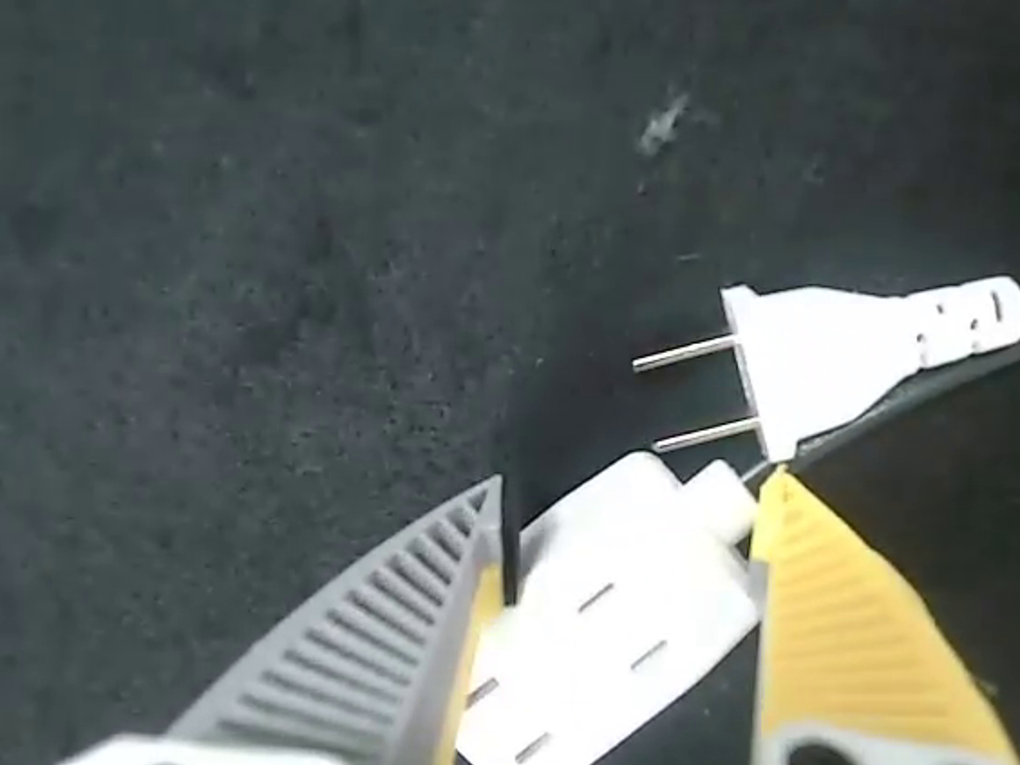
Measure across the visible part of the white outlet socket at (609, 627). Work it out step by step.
Physical size ≈ 3.2 cm
Opposite edges: (527, 529), (672, 702)
Size in pixels = √((672 − 527)² + (702 − 529)²) = 226 px
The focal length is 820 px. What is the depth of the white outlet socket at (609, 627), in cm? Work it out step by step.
Distance = focal length × physical size / size in pixels = 820 × 3.2 / 226 = 11.6 cm
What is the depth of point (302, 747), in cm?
7.7
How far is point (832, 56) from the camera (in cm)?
11.2
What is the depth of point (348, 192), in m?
0.120
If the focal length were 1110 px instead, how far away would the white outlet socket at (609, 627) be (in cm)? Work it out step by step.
Distance = focal length × physical size / size in pixels = 1110 × 3.2 / 226 = 15.7 cm
